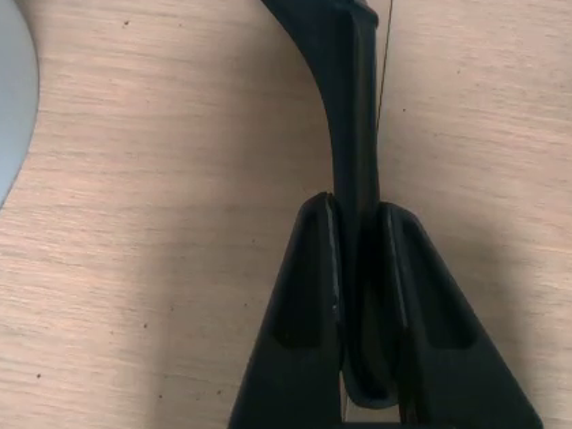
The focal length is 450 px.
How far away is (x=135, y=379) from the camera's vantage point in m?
0.129

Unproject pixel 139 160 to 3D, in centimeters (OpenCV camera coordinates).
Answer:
(-4.7, -1.8, 15.1)

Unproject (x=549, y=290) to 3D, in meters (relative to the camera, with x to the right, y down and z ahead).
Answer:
(0.081, 0.023, 0.129)

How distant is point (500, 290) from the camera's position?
133 millimetres

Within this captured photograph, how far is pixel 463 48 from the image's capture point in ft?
0.523

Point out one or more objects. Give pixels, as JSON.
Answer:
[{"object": "black utensil", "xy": [347, 104]}]

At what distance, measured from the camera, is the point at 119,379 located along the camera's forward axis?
13.0 cm

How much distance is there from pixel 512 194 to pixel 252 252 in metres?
0.088

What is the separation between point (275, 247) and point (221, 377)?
0.041 meters

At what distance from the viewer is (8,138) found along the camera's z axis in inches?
5.90

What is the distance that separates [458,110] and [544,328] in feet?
0.254

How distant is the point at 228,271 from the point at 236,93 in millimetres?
63

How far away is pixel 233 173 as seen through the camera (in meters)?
0.149

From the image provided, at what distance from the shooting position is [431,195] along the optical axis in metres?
0.147

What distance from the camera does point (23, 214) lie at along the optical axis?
0.148 metres
